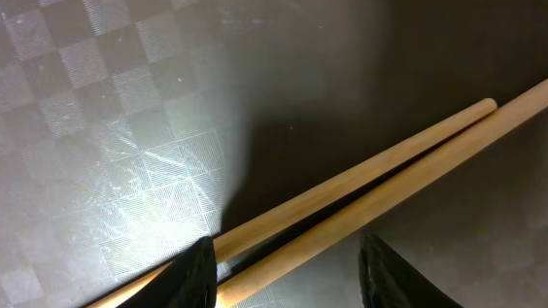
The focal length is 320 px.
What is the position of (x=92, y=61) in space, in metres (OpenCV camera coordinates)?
(-0.057, -0.029, 0.099)

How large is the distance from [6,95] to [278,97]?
8.7 centimetres

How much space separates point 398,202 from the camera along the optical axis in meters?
0.104

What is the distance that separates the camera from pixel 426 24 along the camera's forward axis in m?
0.095

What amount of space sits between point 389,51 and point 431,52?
13mm

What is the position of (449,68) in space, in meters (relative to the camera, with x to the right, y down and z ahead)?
(0.055, -0.027, 0.097)

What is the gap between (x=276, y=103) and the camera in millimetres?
100

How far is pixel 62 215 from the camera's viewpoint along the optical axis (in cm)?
10.8

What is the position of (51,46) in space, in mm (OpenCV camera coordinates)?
(-69, -34, 99)

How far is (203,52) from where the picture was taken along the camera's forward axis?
0.321 ft

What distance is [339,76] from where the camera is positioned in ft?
0.322

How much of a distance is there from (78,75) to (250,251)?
79 mm

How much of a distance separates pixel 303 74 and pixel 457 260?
3.27 inches

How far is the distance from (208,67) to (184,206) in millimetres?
46

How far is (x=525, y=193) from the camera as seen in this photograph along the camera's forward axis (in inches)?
4.05

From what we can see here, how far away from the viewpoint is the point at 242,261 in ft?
0.357

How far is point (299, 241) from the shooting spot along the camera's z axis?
0.342ft

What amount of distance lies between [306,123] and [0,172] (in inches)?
4.04
